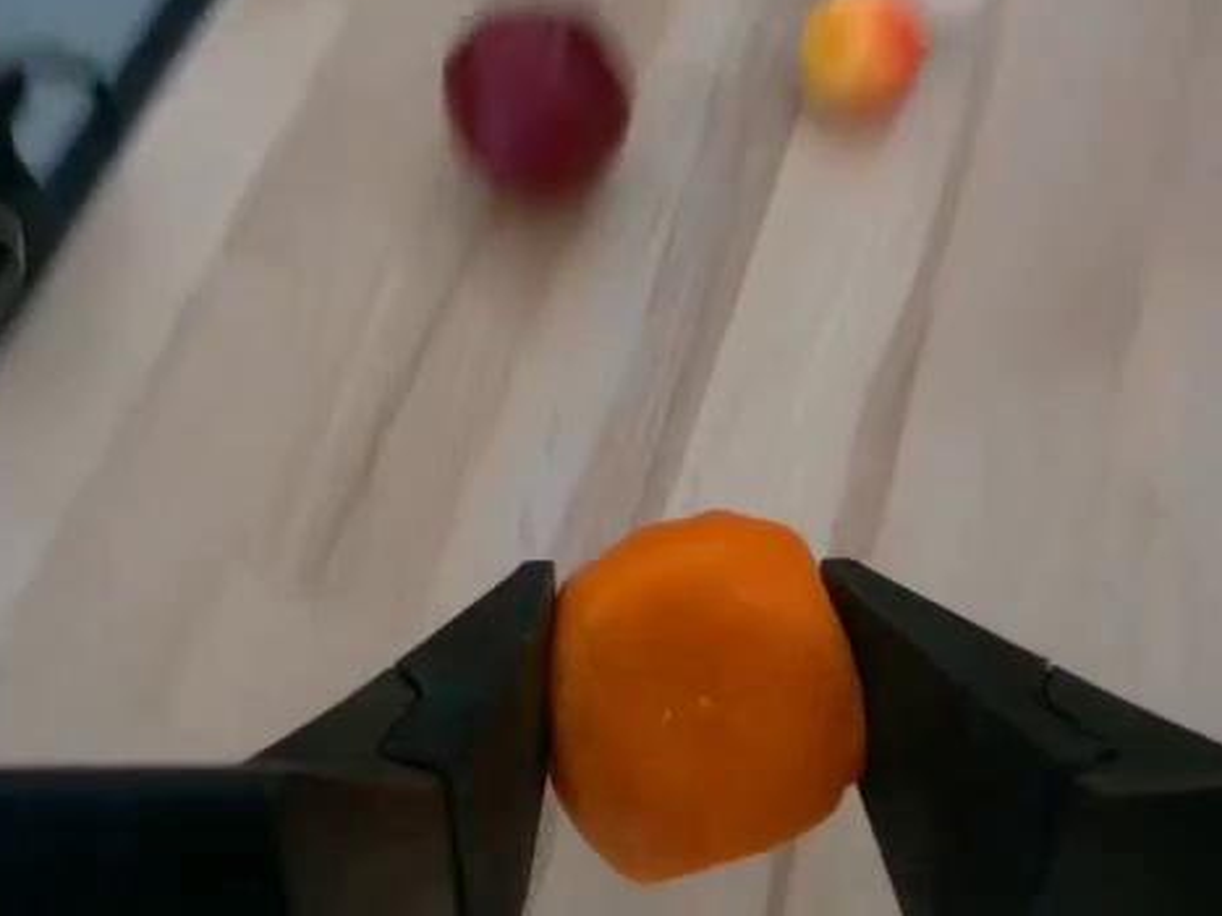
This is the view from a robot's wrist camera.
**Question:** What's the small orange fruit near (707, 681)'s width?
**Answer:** 3.3 cm

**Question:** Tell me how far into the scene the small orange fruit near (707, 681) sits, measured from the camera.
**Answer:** 8.9 cm

